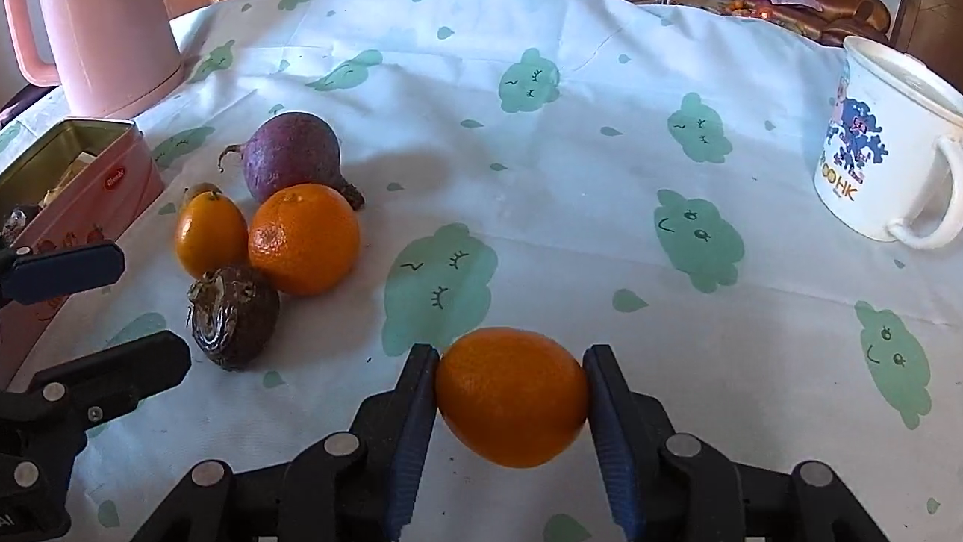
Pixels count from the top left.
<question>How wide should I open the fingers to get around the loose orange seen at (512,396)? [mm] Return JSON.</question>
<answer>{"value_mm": 38}</answer>
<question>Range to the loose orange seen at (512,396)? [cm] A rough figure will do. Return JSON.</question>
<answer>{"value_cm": 10}</answer>
